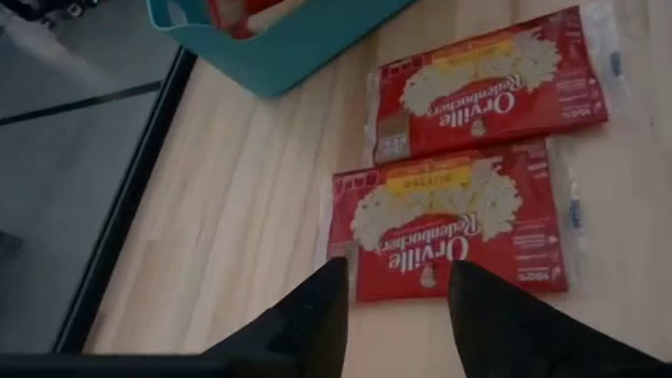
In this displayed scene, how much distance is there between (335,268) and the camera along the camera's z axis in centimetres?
9.7

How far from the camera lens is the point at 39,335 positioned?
1.790 meters

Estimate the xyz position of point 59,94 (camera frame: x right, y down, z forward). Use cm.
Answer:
(-184.0, -63.1, 293.0)

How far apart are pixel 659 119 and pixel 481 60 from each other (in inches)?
4.85

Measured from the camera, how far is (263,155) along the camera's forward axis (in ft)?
1.316

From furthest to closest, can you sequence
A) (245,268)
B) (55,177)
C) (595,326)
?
1. (55,177)
2. (245,268)
3. (595,326)

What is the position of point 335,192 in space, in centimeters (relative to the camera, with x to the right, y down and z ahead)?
(0.0, 0.3, 32.4)

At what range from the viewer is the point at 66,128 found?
256.1 cm

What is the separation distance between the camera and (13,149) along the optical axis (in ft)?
9.145

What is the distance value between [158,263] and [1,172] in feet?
9.792

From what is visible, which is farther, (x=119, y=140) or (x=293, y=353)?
(x=119, y=140)

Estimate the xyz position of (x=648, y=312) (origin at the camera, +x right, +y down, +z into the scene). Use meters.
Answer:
(0.158, 0.062, 0.194)

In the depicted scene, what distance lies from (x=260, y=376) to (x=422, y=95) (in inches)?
11.75

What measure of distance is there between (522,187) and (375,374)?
14.5 cm

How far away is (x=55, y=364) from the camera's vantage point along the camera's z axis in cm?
3.7

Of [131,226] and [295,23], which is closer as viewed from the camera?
[295,23]

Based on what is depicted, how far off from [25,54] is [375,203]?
430.6 cm

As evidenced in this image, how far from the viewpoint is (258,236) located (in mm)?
354

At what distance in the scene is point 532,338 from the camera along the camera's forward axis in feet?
0.201

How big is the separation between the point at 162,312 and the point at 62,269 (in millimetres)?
1910

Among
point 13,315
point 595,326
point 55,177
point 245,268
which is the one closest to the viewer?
point 595,326

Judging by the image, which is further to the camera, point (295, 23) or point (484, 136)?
point (295, 23)

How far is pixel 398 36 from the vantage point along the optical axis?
383 millimetres
